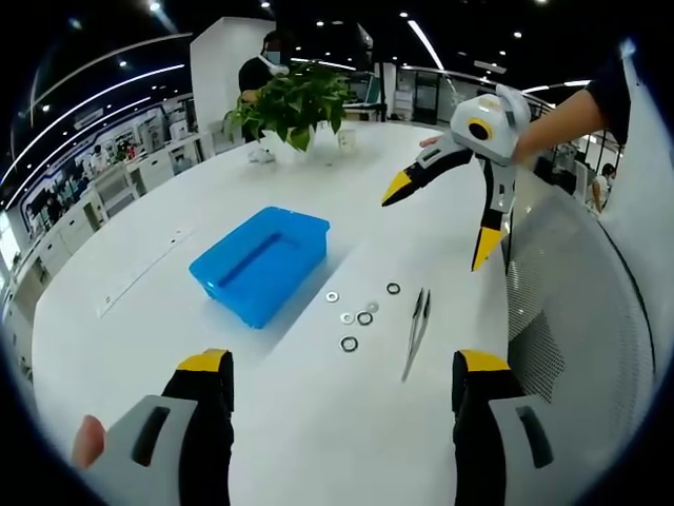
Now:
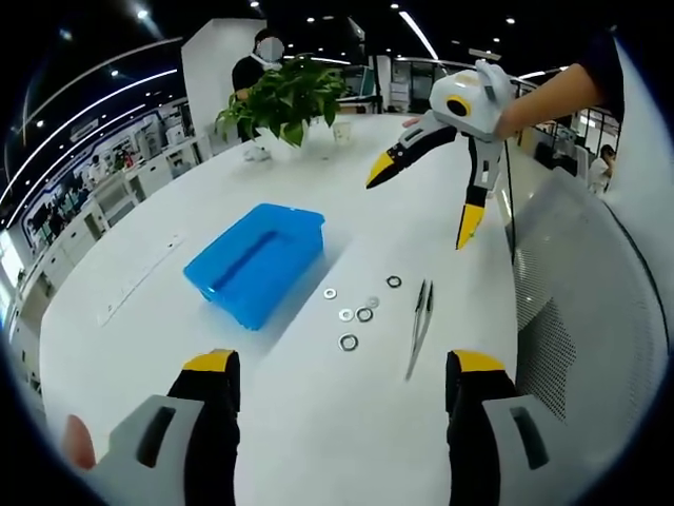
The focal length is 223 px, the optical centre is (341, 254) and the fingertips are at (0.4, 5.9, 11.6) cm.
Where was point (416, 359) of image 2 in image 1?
[412, 362]
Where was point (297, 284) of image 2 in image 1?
[301, 286]
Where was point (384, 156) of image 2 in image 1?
[401, 175]
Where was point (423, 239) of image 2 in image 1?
[424, 250]
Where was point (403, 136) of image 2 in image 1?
[421, 156]
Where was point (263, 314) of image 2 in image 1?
[267, 313]
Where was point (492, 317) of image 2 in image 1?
[485, 326]
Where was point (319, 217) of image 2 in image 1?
[325, 224]
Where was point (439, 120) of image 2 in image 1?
[458, 142]
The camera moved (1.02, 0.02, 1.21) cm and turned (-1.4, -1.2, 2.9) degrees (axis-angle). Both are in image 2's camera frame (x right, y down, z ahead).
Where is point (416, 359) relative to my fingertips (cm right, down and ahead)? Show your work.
In image 1: (412, 362)
Lens distortion: too large to triangulate
Depth by eye ~ 18.7 cm
Right of the camera ~ 7.2 cm
Down from the camera ~ 10.0 cm
From the fingertips = (right, down, depth) - fingertips = (7.2, 10.0, 18.7) - (0.4, 5.9, 11.6) = (6.8, 4.1, 7.1) cm
Would closing now pinch that exact spot? no
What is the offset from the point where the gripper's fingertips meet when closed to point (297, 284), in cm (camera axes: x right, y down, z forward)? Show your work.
In image 1: (301, 286)
Lens distortion: small
Corrected for the turn = (301, 286) rotated by (1.4, 1.2, -2.9) degrees = (307, 282)
Parallax in x = 307 - 297 = 10 px
Pixels from centre = 307 - 341 = -34 px
Depth = (focal length * move right - pixels from centre * move ahead) / parallax = (223 * 1.02 - (-34) * 1.21) / 10 = (227.46 - (-41.14)) / 10 = 268.6 / 10 = 26.9 cm
Right of the camera = (x - centre x) * depth / focal length = (297 - 341) * 26.9 / 223 = -5.3 cm
Down from the camera = (y - centre y) * depth / focal length = (284 - 254) * 26.9 / 223 = 3.6 cm
From the fingertips = (right, down, depth) - fingertips = (-5.3, 3.6, 26.9) - (0.4, 5.9, 11.6) = (-5.7, -2.3, 15.3) cm
Would closing now pinch that exact spot? no
